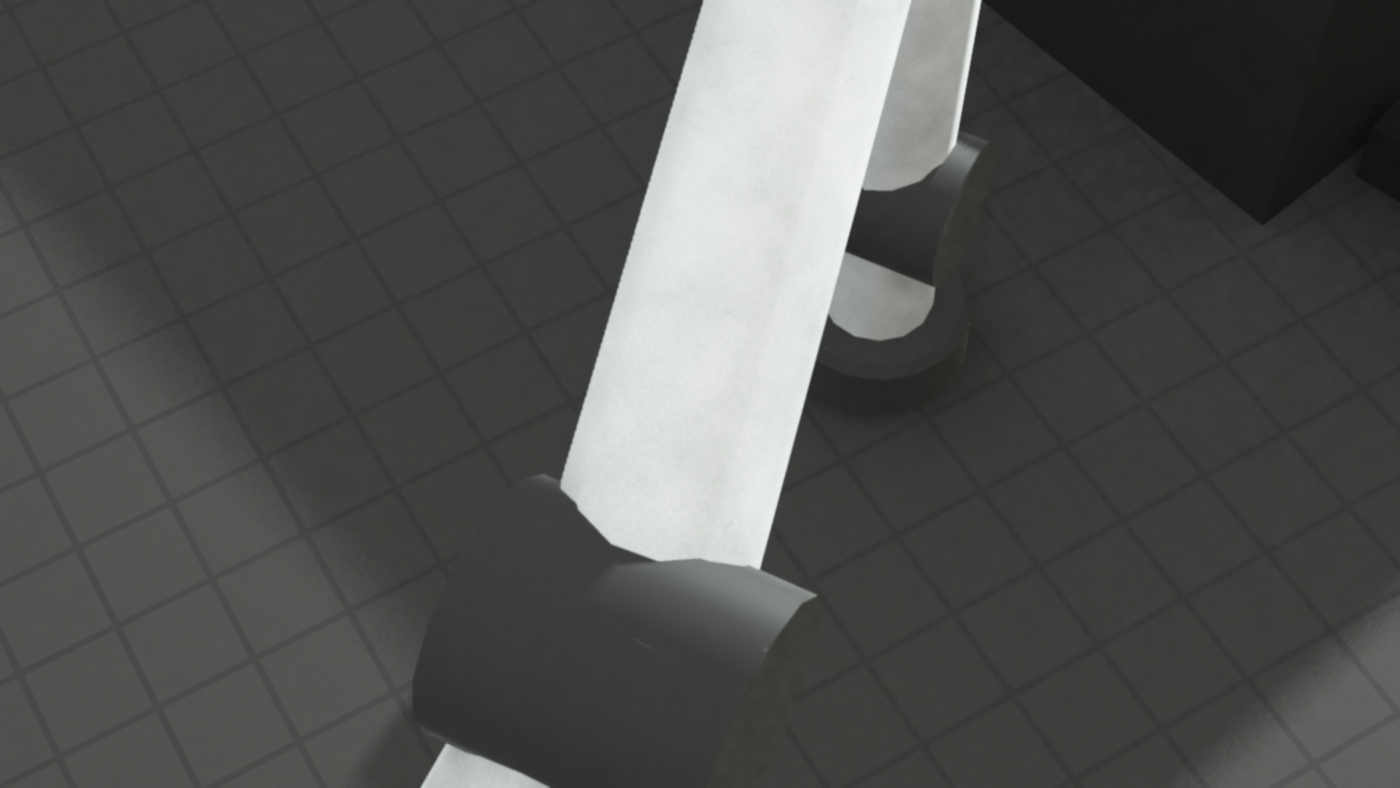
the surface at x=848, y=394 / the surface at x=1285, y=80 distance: 221 mm
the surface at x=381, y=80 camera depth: 1082 mm
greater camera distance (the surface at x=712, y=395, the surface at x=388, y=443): the surface at x=388, y=443
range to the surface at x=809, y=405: 983 mm
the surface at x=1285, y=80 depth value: 959 mm
